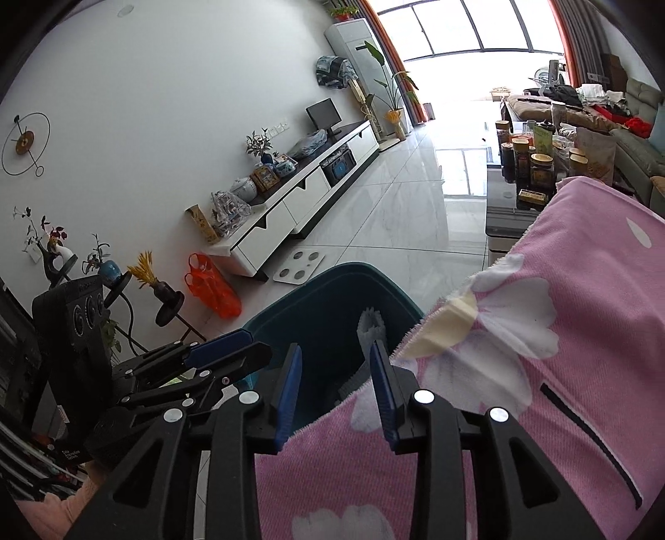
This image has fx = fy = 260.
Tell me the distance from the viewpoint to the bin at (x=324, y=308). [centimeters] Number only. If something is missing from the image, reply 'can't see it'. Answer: 33.1
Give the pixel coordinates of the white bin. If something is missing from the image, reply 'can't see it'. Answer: can't see it
